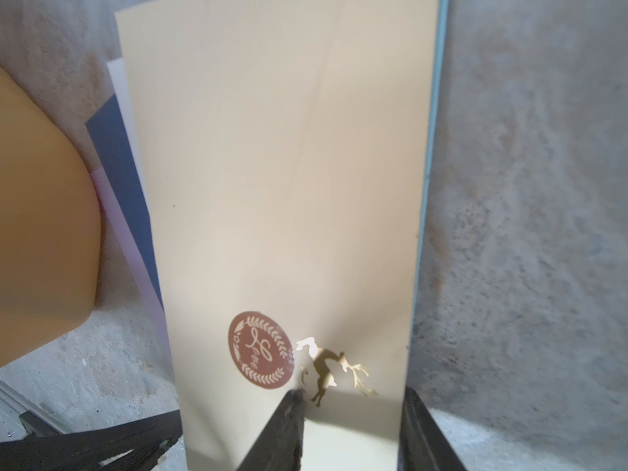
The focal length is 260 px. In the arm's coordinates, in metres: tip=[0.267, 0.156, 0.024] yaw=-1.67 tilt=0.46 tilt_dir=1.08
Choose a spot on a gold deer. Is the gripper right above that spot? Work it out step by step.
Gold deer: at (329, 366)
Where the gripper would land: (349, 399)
Error right in the image: about -0.006 m
Error up in the image: about 0.012 m
Image right, in the arm's axes = (cos(yaw), sin(yaw)) = (cos(-1.67), sin(-1.67)) = (-0.099, -0.995)
Image up, in the arm's axes = (-sin(yaw), cos(yaw)) = (0.995, -0.099)
Move = error right * image right + error up * image up = -0.006 * (-0.099, -0.995) + 0.012 * (0.995, -0.099) = (0.013, 0.005) m
Target = tip + move = (0.267, 0.156) + (0.013, 0.005) = (0.280, 0.161) m
Length of the move = sqrt(0.013^2 + 0.005^2) = 0.014 m
Lined up (within 0.02 m)? 0.014 < 0.02, so yes
